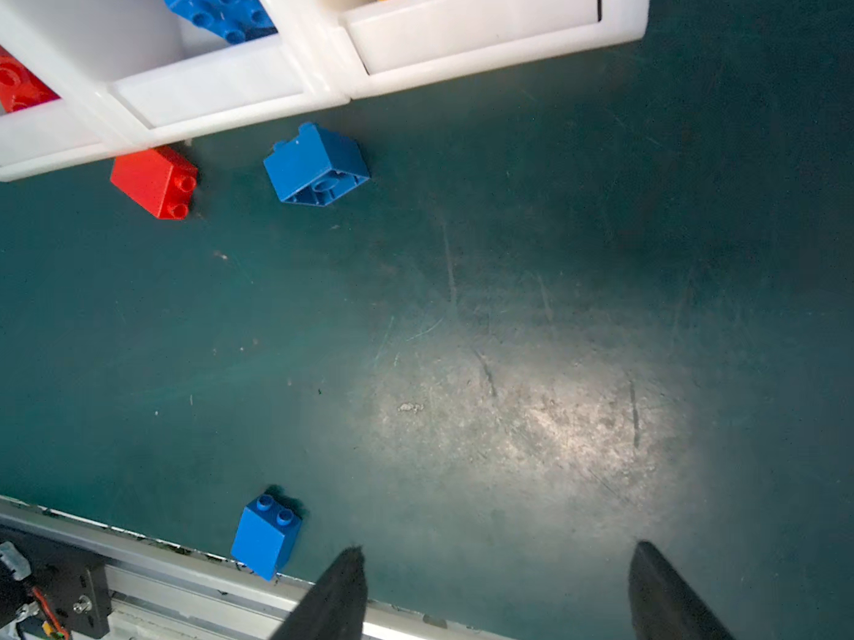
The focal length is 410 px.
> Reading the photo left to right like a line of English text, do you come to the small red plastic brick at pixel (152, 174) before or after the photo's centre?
Before
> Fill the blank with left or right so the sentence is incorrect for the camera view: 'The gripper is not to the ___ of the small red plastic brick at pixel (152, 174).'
Right
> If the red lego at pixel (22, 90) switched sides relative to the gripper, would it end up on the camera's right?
Yes
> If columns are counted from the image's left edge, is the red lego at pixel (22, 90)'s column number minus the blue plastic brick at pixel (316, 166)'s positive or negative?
Negative
